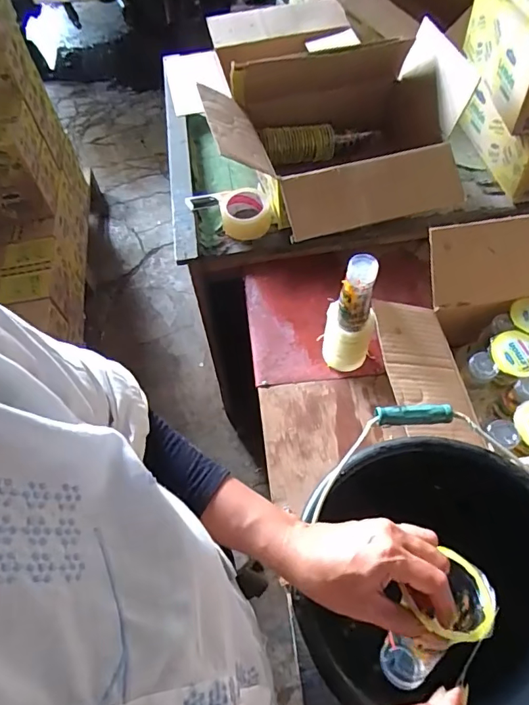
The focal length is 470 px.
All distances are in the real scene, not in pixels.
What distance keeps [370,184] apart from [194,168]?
18.86 inches

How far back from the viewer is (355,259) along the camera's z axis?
0.652m

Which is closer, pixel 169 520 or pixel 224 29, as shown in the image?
pixel 169 520

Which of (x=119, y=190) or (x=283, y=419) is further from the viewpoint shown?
(x=119, y=190)

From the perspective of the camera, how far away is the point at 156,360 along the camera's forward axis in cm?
163.5

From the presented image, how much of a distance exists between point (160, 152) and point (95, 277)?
0.631 meters

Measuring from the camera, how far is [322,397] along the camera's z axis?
78.5 centimetres

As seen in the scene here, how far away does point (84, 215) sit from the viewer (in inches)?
67.72

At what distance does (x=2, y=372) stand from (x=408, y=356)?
520 mm

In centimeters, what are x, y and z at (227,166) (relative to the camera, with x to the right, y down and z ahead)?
(-8.2, -41.4, 102.7)

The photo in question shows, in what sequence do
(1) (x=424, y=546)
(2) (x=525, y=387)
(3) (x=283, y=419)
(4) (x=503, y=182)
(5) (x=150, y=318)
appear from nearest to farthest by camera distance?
(1) (x=424, y=546)
(2) (x=525, y=387)
(3) (x=283, y=419)
(4) (x=503, y=182)
(5) (x=150, y=318)

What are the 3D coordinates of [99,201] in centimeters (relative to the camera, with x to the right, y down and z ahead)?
(-68.8, -63.2, 193.4)

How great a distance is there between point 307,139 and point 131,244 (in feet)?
3.645

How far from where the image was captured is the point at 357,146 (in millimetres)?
999

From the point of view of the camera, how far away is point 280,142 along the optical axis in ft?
3.078

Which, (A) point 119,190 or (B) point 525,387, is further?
(A) point 119,190

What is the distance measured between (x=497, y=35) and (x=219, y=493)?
995 millimetres

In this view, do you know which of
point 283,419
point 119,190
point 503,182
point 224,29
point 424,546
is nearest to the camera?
point 424,546

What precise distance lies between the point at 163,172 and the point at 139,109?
0.539m

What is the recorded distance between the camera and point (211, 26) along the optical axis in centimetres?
103.4

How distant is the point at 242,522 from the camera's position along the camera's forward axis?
1.252ft

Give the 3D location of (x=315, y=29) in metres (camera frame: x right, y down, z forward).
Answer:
(0.117, -0.752, 1.061)

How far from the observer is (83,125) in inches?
91.24
